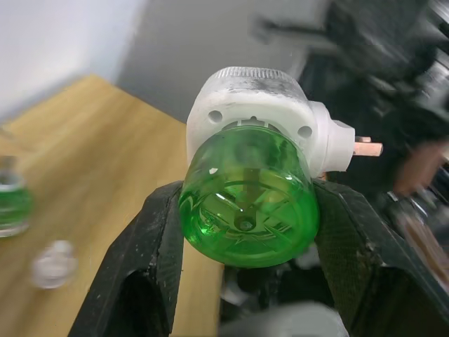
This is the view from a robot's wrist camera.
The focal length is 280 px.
If the arm picks up the small white cap located at (53, 267) and sets it down on the green bottle located at (248, 207), is its sideways motion in the image leftward?
Answer:
no
If this photo were flipped upside down, would the green bottle located at (248, 207) appear below the small white cap located at (53, 267)?
Answer:
yes
Between the green bottle located at (248, 207) and the small white cap located at (53, 267), which has the larger pixel column number, counting from the image's left edge: the small white cap located at (53, 267) or the green bottle located at (248, 207)?
Answer:
the green bottle
If a robot cleared objects in order of distance from the camera, nearest first, would the green bottle located at (248, 207) be cleared before the small white cap located at (53, 267)?
Answer:
yes
